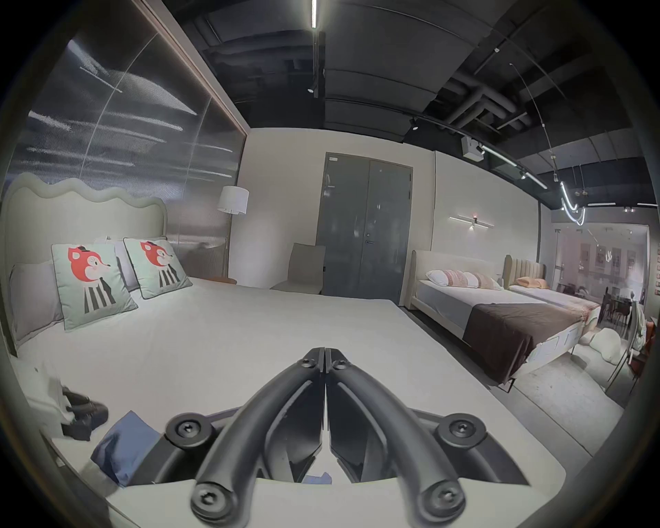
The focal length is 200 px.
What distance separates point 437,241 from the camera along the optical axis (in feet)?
9.657

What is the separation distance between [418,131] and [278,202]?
109.74 inches

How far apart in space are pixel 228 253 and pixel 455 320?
3.172 m

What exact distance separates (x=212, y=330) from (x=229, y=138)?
278.9cm

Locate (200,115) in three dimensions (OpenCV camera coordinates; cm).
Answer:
(-144.6, -166.6, 142.4)

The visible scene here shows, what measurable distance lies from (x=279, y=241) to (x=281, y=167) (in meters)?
1.181

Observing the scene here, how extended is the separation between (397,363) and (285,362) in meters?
0.367

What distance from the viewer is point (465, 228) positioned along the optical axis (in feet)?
9.646

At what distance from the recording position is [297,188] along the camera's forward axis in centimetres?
279.0

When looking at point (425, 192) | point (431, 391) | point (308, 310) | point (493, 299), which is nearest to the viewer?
point (431, 391)

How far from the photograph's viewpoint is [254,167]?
271.8 centimetres

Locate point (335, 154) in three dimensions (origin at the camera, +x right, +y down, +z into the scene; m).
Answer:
(0.082, -1.741, 2.761)

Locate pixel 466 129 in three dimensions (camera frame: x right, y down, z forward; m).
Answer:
(2.701, -2.699, 2.615)

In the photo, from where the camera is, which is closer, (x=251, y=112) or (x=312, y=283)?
(x=312, y=283)

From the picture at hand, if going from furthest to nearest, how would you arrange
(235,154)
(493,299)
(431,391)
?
(235,154) > (493,299) > (431,391)

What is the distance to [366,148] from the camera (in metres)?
2.769

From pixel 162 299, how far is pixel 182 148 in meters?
1.581

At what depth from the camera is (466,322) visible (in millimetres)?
1511

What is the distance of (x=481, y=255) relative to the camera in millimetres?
3001

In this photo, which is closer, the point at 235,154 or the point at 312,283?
the point at 312,283

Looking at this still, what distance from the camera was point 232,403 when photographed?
13.09 inches

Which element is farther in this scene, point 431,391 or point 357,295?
point 357,295

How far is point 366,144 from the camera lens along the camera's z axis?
2762mm
